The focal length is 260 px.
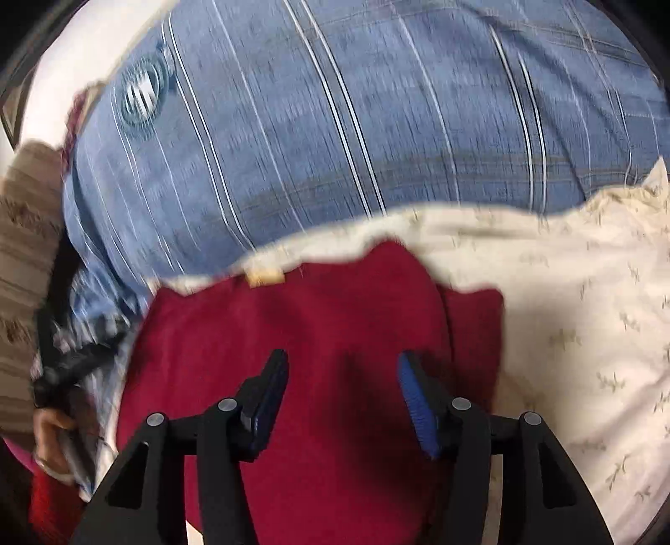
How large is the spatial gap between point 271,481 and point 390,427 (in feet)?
0.28

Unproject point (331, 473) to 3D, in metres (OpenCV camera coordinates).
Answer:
(-0.005, 0.106, 0.119)

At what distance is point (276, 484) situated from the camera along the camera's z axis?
12.3 centimetres

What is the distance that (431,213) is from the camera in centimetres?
22.2

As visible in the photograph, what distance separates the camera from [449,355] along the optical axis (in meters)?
0.14

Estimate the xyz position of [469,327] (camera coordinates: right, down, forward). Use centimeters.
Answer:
(8.3, 2.6, 14.8)

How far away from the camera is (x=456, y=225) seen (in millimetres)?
209

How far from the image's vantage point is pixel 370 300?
191 millimetres

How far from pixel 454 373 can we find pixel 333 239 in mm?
176

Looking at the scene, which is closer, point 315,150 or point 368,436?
point 368,436

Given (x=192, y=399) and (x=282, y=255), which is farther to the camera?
(x=282, y=255)

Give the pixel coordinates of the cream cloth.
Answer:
(565, 319)

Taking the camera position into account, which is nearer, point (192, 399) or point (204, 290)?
point (192, 399)

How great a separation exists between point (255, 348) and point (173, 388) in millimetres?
115

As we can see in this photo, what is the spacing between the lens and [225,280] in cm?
29.6

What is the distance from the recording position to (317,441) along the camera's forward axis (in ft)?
0.44

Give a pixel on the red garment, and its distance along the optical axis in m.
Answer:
[327, 319], 0.191 m

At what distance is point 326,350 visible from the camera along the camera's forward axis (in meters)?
0.17

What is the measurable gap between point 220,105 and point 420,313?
29.2cm
